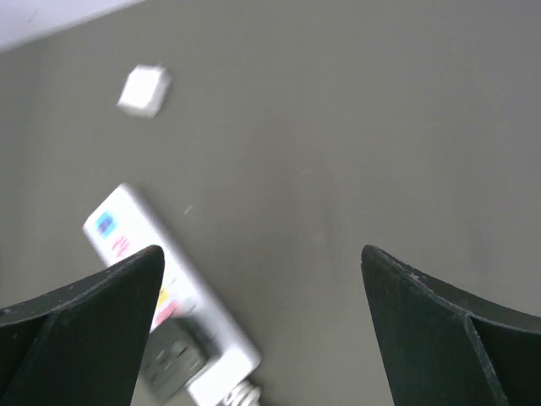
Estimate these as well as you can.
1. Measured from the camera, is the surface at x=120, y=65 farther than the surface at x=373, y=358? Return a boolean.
true
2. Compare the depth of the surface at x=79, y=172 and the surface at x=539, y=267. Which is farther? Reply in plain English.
The surface at x=79, y=172 is more distant.
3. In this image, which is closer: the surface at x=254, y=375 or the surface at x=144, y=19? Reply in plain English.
Going with the surface at x=254, y=375.
